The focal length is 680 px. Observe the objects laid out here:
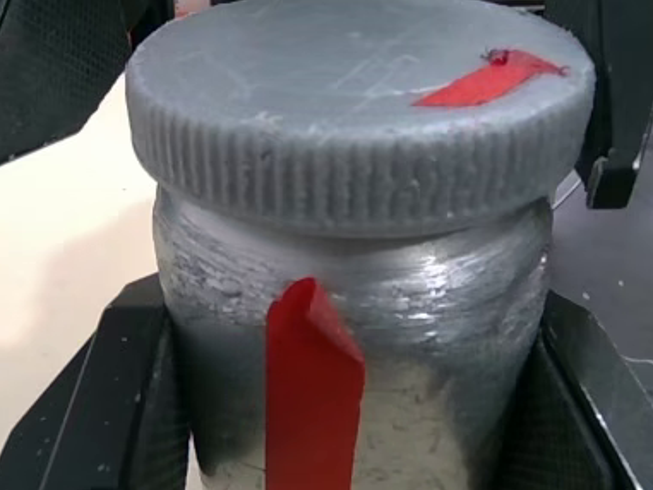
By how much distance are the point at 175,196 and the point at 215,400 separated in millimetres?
24

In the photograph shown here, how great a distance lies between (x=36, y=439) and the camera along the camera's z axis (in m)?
0.062

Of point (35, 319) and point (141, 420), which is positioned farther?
point (35, 319)

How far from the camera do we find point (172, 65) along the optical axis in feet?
0.226

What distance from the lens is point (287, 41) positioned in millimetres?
74

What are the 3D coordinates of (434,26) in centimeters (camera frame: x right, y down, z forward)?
(1.2, -2.5, 7.8)

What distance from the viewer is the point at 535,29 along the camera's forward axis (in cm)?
7.7

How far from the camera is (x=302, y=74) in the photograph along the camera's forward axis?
66 millimetres

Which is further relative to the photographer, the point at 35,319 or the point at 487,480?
the point at 35,319

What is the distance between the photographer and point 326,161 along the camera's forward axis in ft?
0.183

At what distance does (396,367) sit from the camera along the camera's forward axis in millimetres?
65

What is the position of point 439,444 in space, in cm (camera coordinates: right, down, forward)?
(1.2, 2.1, 7.1)

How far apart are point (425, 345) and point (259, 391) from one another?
18 mm

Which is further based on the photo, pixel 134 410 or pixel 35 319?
pixel 35 319

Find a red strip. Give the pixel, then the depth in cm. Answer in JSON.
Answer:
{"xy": [314, 466], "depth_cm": 6.9}

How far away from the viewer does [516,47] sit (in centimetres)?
7.2

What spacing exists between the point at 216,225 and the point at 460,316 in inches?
0.96
